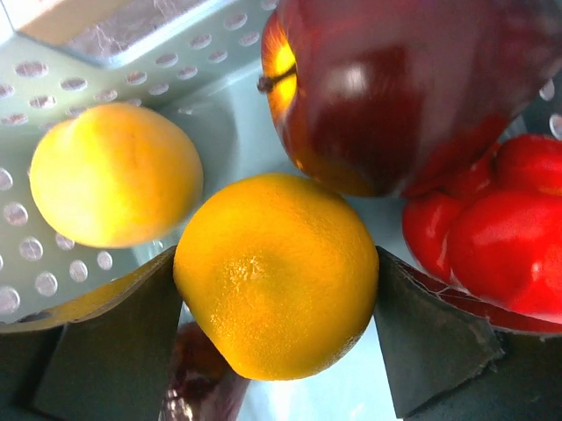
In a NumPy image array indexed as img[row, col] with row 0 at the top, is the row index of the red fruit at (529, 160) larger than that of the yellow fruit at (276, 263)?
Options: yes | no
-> no
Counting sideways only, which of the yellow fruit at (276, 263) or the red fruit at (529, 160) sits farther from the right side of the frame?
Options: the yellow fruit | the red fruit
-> the yellow fruit
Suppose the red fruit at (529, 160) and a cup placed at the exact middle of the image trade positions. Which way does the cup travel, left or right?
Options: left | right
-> right
